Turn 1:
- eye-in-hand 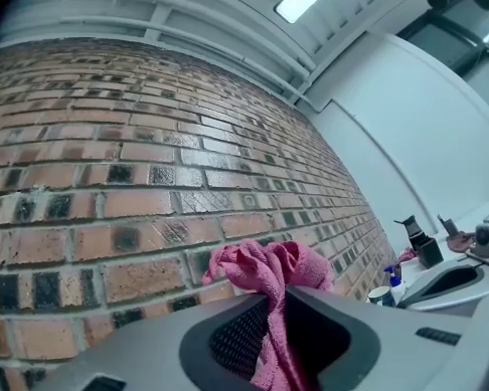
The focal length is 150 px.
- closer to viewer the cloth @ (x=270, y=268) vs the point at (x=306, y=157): the cloth @ (x=270, y=268)
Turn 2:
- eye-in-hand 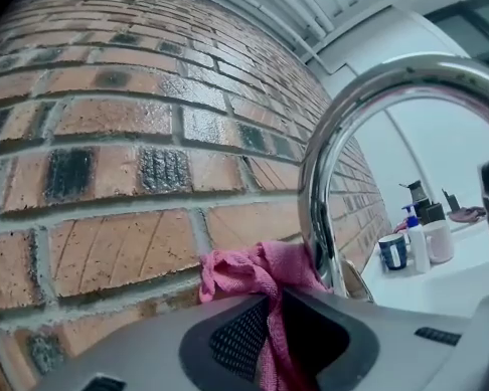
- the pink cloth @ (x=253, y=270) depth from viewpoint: 9.7 centimeters
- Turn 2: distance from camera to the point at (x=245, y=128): 21.7 centimeters
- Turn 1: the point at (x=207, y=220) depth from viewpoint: 28.2 centimeters
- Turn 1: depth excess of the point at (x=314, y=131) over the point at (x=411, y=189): 61.2 centimeters
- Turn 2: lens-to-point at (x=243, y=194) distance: 16.8 centimeters
